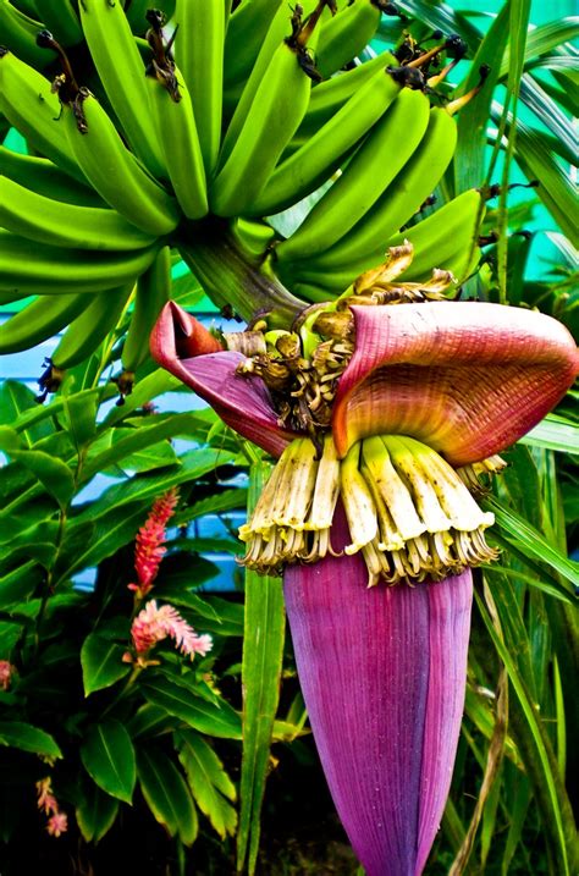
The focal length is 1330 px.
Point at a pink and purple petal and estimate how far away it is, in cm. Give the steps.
Pixel: (218, 378)
Edges: (159, 318), (285, 446)
Size in pixels = √((285 - 159)² + (446 - 318)²) = 180 px
Actual size ≈ 11.3 cm
Depth = focal length · actual size / size in pixels = 1330 · 11.3 / 180 = 83.5 cm
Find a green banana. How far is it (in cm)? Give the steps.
Pixel: (263, 132)
Edges: (224, 215), (314, 29)
Size in pixels = √((314 - 224)² + (215 - 29)²) = 207 px
Actual size ≈ 14.7 cm
Depth = focal length · actual size / size in pixels = 1330 · 14.7 / 207 = 94.4 cm
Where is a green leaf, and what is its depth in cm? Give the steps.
Pixel: (259, 689)
Edges: (252, 869), (270, 466)
Size in pixels = √((270 - 252)² + (869 - 466)²) = 403 px
Actual size ≈ 36.1 cm
Depth = focal length · actual size / size in pixels = 1330 · 36.1 / 403 = 119.1 cm
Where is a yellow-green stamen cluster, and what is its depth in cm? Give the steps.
Pixel: (376, 508)
Edges: (259, 503), (491, 518)
Size in pixels = √((491 - 259)² + (518 - 503)²) = 232 px
Actual size ≈ 14.7 cm
Depth = focal length · actual size / size in pixels = 1330 · 14.7 / 232 = 84.3 cm
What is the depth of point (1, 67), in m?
0.960
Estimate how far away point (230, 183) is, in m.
0.969
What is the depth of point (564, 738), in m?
1.560
